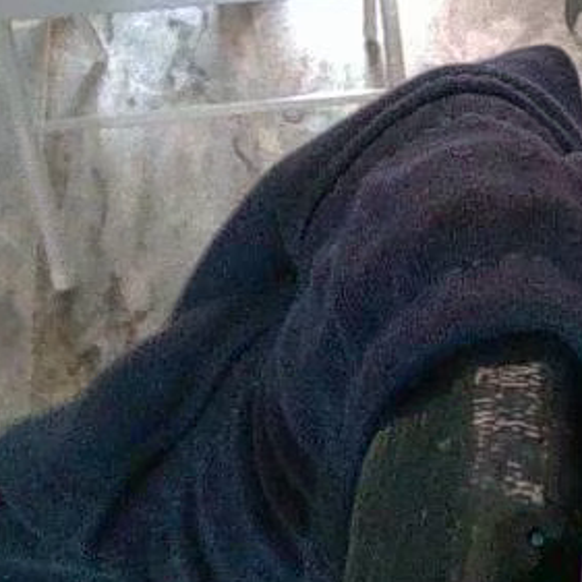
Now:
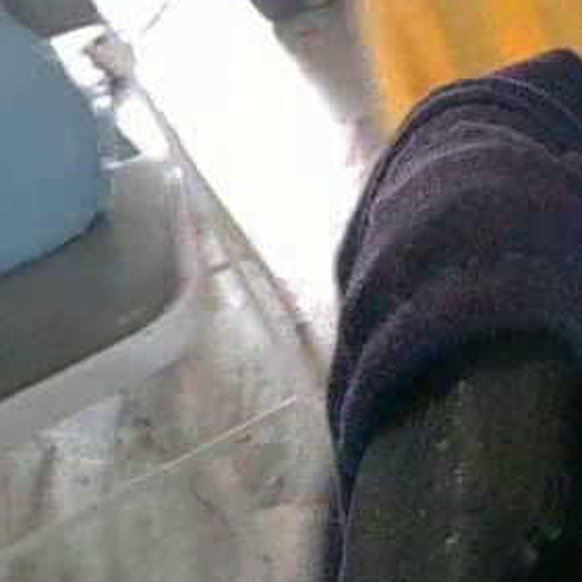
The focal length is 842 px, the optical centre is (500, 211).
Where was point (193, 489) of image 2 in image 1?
[236, 146]
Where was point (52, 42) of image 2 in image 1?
out of view
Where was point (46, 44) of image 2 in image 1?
out of view
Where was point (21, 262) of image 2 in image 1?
out of view
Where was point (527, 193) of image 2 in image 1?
on the gripper
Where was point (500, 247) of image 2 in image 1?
on the gripper
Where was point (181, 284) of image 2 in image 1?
out of view
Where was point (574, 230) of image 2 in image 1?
on the gripper
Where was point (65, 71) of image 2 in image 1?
out of view
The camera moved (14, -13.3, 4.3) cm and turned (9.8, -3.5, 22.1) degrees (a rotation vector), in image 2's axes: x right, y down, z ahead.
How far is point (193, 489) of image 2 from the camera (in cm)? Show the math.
Match in image 1: (236, 146)
Lens distortion: small
With the camera's turn undone = (236, 146) rotated by (-9.8, 3.5, -22.1) degrees = (310, 381)
Shift in x = 310 - 193 = 117 px
Pixels from centre = 310 - 500 = -190 px
Depth = (focal length * move right - pixels from centre * move ahead) / shift = (842 * 14 - (-190) * 4.3) / 117 = (11788 - (-817)) / 117 = 12605 / 117 = 107.7 cm
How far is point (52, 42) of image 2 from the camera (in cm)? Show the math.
Match in image 1: out of view, so can't triangulate
Estimated depth ≈ 84.6 cm
